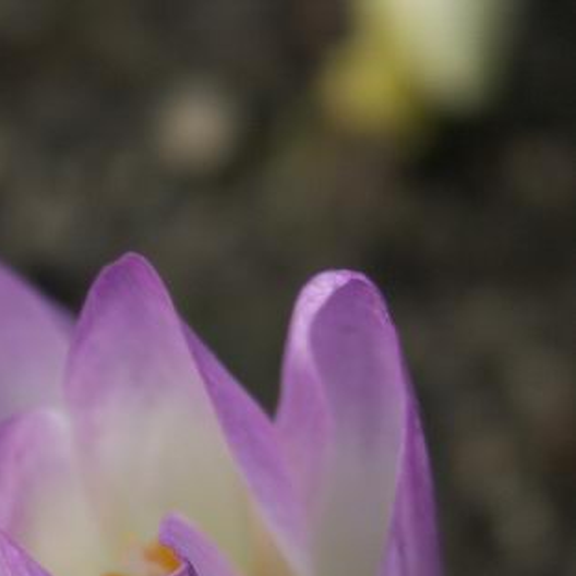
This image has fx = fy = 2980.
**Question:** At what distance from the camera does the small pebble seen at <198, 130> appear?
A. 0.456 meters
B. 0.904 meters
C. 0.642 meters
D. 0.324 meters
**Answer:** A

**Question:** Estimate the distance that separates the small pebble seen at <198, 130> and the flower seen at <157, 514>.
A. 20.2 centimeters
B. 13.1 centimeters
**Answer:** A

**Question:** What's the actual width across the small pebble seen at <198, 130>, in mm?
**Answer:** 13 millimeters

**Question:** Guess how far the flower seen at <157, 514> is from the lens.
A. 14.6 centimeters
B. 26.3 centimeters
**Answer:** B

